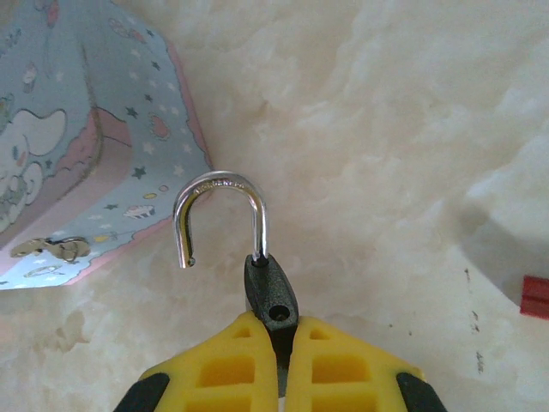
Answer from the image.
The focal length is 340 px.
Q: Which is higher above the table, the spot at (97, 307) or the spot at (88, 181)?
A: spot at (88, 181)
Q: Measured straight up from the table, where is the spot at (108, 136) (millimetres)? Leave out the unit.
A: 70
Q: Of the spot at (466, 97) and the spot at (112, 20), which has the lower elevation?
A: spot at (466, 97)
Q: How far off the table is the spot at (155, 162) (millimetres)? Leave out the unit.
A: 45
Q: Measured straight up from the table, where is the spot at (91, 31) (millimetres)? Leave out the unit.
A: 68
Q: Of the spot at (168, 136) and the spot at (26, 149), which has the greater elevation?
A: spot at (26, 149)
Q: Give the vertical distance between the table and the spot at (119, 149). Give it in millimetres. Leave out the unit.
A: 65
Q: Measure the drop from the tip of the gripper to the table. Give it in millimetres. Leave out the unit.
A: 68
